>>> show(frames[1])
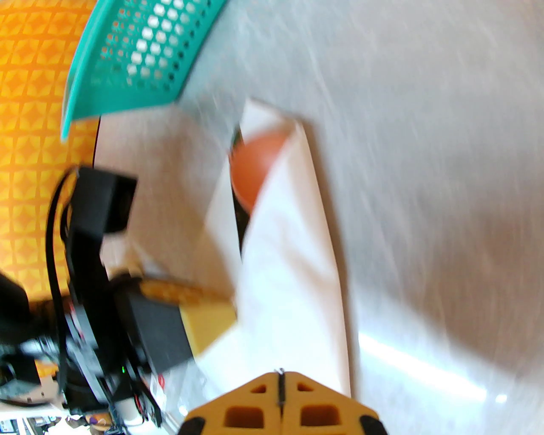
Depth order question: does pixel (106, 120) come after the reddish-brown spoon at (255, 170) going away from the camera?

yes

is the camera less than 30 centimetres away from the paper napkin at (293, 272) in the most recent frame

yes

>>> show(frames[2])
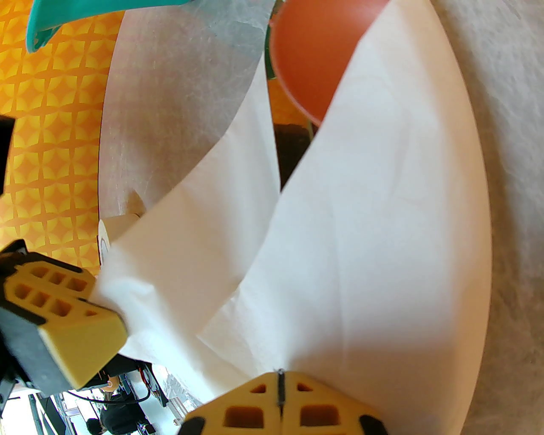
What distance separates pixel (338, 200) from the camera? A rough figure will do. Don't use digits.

seven centimetres

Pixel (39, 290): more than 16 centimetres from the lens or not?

no

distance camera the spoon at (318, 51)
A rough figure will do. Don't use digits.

six centimetres

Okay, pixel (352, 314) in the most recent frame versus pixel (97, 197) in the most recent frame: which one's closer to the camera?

pixel (352, 314) in the most recent frame

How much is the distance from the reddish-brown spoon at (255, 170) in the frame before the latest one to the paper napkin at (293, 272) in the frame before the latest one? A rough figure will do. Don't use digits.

five centimetres

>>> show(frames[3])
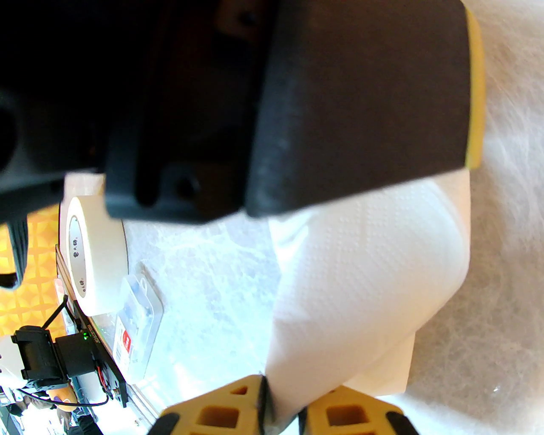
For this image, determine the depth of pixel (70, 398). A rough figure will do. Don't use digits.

fifty-three centimetres

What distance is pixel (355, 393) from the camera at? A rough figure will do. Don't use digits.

seven centimetres

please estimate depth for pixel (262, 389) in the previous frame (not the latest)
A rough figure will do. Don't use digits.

eight centimetres

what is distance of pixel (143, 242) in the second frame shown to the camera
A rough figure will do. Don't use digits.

ten centimetres

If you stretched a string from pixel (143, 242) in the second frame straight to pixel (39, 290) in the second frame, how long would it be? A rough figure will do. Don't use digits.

six centimetres

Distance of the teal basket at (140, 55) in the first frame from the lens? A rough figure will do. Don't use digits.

sixteen centimetres

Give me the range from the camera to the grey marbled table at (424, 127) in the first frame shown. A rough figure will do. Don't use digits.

ten centimetres

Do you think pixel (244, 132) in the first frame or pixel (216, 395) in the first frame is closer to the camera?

pixel (244, 132) in the first frame

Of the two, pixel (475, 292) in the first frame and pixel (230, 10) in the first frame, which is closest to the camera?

pixel (475, 292) in the first frame

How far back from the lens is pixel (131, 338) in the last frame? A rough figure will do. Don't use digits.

nineteen centimetres

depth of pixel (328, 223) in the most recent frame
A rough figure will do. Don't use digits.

eight centimetres

